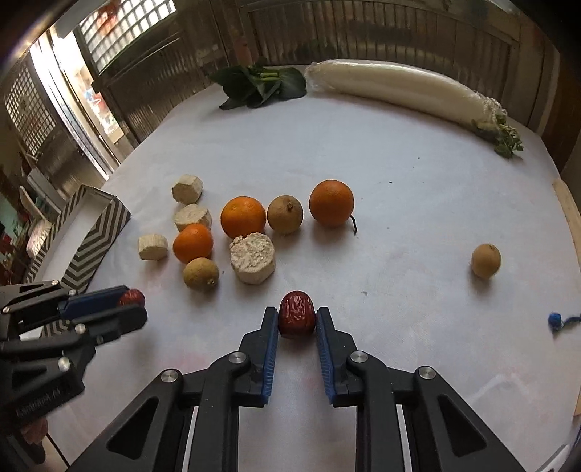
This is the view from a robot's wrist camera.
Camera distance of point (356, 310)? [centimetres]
12.9 centimetres
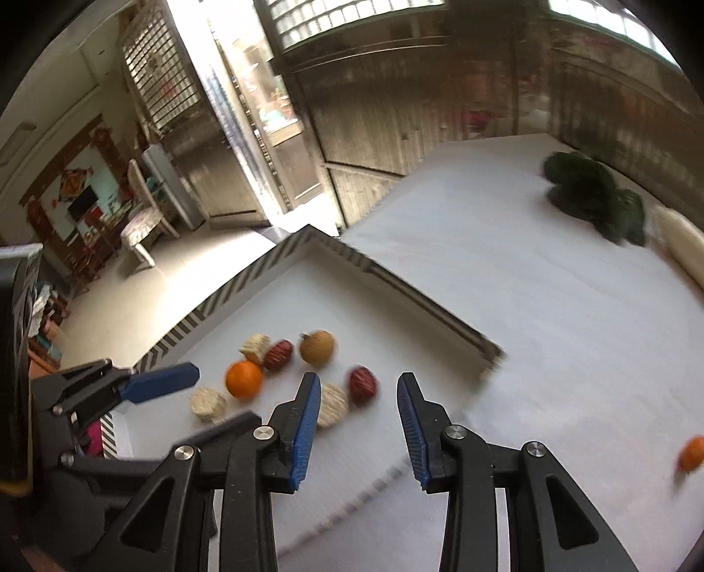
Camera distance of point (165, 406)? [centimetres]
21.4 centimetres
